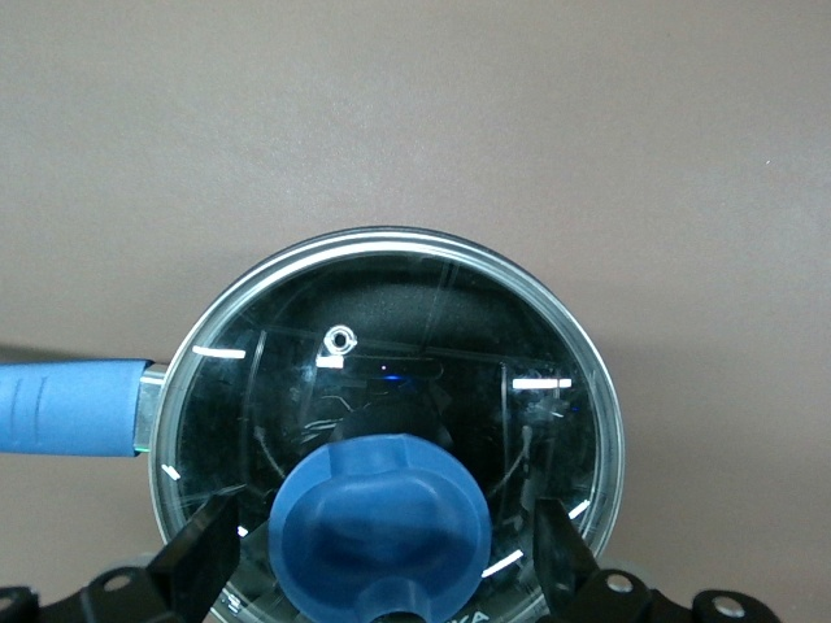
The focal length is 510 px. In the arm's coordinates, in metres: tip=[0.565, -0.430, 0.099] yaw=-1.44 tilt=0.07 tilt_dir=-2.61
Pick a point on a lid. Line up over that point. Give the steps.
Lid: at (359, 334)
Spot straight below the gripper: (387, 507)
Error right in the image: about -0.009 m
Error up in the image: about 0.053 m
Image right, in the arm's axes = (cos(yaw), sin(yaw)) = (cos(-1.44), sin(-1.44)) = (0.130, -0.991)
Image up, in the arm's axes = (-sin(yaw), cos(yaw)) = (0.991, 0.130)
Move = error right * image right + error up * image up = -0.009 * (0.130, -0.991) + 0.053 * (0.991, 0.130) = (0.051, 0.016) m
New position = tip + move = (0.565, -0.430) + (0.051, 0.016) = (0.616, -0.414) m
Distance to move = sqrt(0.051^2 + 0.016^2) = 0.053 m
Lined up before moving (within 0.02 m)? 0.053 >= 0.02, so no
